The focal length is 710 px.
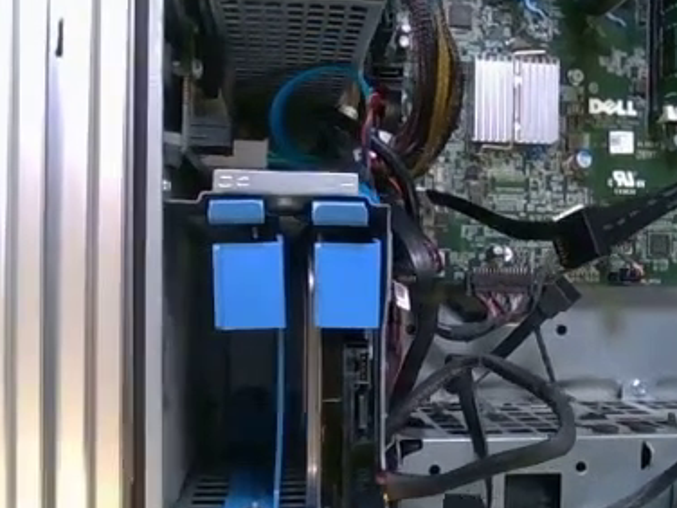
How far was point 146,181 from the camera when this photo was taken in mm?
202

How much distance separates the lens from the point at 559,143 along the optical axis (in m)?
0.366

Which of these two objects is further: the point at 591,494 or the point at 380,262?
the point at 591,494

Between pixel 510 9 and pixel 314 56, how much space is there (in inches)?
5.82

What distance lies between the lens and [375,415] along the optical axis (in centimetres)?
22.8

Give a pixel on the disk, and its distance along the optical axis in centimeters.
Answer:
(343,388), 22.2 centimeters

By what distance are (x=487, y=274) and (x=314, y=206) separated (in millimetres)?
162

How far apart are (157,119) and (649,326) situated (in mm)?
292

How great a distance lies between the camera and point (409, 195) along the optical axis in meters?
0.283

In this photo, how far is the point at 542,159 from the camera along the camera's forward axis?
0.365m

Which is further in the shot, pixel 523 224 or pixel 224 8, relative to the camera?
pixel 523 224

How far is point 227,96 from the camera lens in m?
0.267

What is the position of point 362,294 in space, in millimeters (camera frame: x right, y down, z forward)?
(8, 13, 219)

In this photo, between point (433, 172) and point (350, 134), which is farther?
point (433, 172)

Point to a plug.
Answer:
(573, 236)

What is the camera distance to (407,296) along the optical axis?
0.261m

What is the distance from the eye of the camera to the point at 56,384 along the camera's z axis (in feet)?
1.180

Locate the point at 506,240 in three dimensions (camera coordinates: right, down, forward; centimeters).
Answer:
(8.6, -0.7, 36.2)

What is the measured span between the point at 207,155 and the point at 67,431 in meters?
0.192
